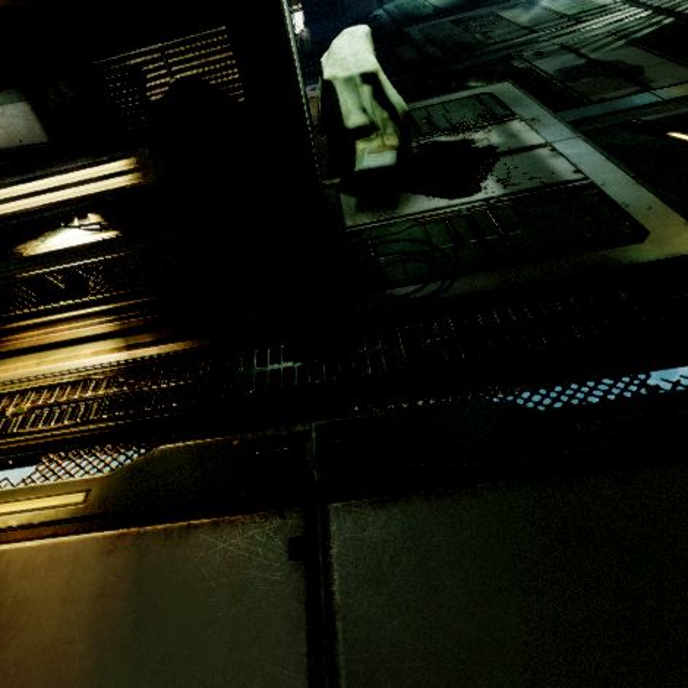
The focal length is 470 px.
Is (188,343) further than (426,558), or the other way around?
(188,343)

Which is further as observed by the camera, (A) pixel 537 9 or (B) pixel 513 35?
(A) pixel 537 9

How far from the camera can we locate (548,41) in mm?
8182

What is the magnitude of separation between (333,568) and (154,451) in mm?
1075

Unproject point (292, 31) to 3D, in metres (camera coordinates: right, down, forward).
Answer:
(-0.51, -2.93, 4.32)

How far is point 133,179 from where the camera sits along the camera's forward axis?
11.7 feet

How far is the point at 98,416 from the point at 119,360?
432 millimetres

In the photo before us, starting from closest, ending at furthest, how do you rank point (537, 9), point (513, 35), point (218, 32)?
1. point (218, 32)
2. point (513, 35)
3. point (537, 9)

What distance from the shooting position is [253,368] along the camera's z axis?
2642 mm

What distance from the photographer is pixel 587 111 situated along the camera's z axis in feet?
19.4

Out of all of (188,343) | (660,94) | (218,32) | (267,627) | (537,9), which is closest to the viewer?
(267,627)

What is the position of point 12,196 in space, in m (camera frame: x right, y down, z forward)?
(-2.78, -1.23, 3.65)

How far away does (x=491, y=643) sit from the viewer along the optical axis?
62.4 inches

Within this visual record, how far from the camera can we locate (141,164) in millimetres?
3548

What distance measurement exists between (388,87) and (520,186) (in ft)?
4.35

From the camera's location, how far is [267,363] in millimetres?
2650

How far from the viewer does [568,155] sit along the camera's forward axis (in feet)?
12.6

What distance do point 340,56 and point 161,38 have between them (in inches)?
63.2

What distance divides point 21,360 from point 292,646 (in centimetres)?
269

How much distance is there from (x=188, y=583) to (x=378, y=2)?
15.9 metres

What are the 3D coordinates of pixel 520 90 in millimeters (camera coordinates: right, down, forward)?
(1804, -2654, 5048)

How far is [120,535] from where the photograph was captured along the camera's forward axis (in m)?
2.03

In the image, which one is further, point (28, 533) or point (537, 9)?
point (537, 9)
